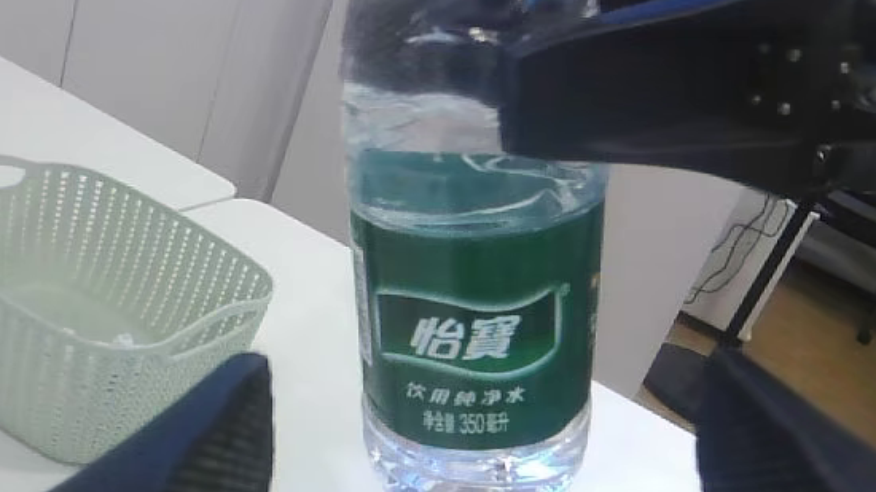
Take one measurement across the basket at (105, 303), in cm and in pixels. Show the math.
Actual size ≈ 17.2 cm
Opposite edges: (11, 434), (138, 191)
Size in the image = sqrt((138 - 11)^2 + (434 - 191)^2) = 274 px
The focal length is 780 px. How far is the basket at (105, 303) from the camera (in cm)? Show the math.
Depth = focal length * actual size / size in the image = 780 * 17.2 / 274 = 49.0 cm
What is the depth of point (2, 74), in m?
0.894
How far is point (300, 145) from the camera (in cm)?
171.4
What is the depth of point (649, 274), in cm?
180.1
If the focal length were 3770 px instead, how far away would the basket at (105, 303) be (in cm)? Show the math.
Depth = focal length * actual size / size in the image = 3770 * 17.2 / 274 = 236.7 cm
